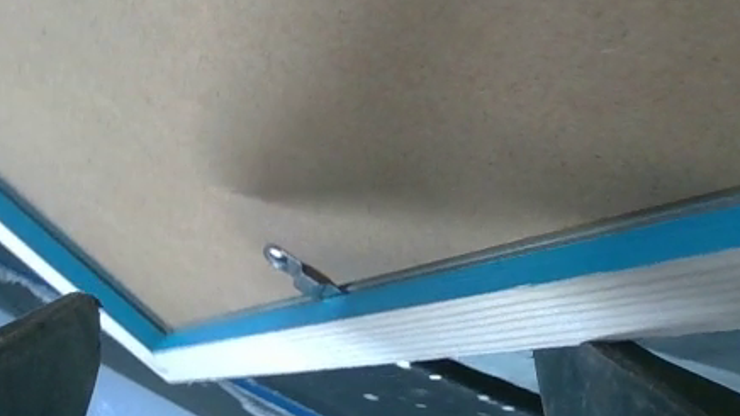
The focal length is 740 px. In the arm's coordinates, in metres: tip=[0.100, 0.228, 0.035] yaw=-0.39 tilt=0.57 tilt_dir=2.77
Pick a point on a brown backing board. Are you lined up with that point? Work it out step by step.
Brown backing board: pixel (396, 38)
Where the gripper would land: (355, 255)
Offset right in the picture ≈ 0.007 m
Offset up in the picture ≈ 0.058 m
Picture right, in the arm's axes = (cos(yaw), sin(yaw)) = (cos(-0.39), sin(-0.39)) = (0.925, -0.380)
Picture up, in the arm's axes = (-sin(yaw), cos(yaw)) = (0.380, 0.925)
Move = offset right * picture right + offset up * picture up = 0.007 * (0.925, -0.380) + 0.058 * (0.380, 0.925) = (0.029, 0.051) m
New position = tip + move = (0.100, 0.228) + (0.029, 0.051) = (0.129, 0.279) m
Distance to move = sqrt(0.029^2 + 0.051^2) = 0.059 m
Lined up (within 0.02 m)? 0.059 >= 0.02, so no
